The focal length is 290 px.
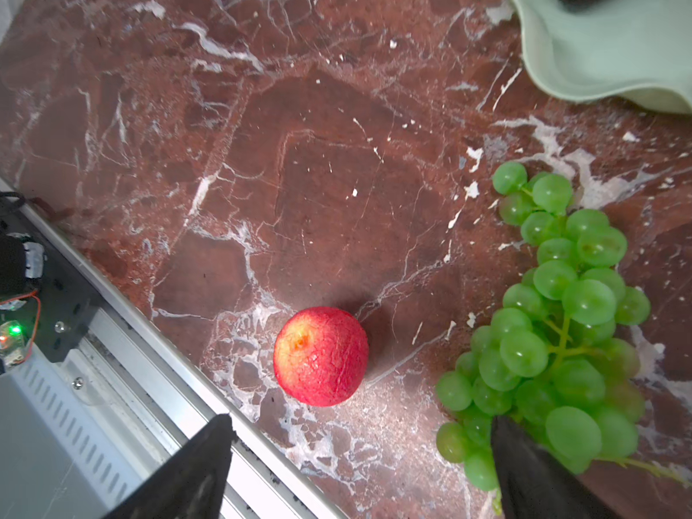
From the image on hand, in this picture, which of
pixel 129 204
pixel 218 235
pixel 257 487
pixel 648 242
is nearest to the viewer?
pixel 648 242

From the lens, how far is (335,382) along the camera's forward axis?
15.9 cm

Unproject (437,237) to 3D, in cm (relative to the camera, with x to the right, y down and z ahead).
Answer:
(6.4, -1.4, 20.0)

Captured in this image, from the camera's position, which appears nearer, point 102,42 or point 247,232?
point 247,232

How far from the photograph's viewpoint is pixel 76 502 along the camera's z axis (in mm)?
257

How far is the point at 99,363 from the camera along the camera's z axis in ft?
0.899

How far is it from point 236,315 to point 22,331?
22.9 centimetres

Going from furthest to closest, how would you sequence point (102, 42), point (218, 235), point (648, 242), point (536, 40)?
point (102, 42), point (218, 235), point (648, 242), point (536, 40)

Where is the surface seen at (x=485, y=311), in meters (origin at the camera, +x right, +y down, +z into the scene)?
(0.090, 0.031, 0.185)

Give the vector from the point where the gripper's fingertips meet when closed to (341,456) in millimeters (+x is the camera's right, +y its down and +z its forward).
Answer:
(-5, 76, 106)

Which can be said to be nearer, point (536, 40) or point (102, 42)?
point (536, 40)

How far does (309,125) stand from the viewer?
9.52 inches

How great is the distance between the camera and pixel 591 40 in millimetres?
183

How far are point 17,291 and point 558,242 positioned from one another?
1.432 feet

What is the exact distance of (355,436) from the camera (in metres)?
0.199

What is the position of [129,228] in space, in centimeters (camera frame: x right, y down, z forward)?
(-20.5, -2.8, 28.6)

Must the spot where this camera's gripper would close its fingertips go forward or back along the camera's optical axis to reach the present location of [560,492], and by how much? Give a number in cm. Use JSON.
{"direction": "back", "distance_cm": 3.4}

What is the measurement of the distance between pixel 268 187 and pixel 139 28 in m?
0.241

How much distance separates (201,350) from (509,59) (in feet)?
1.020

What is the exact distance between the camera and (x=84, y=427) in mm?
266

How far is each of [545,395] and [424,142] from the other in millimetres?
165

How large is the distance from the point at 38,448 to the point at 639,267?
49.3cm

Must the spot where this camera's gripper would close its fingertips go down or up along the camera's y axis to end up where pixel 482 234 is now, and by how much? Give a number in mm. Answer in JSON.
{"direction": "up", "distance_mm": 67}

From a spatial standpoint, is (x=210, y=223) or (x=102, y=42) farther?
(x=102, y=42)

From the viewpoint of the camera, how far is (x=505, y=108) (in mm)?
198

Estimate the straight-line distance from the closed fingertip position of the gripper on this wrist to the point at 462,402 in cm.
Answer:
8.2

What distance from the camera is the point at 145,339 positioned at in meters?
0.262
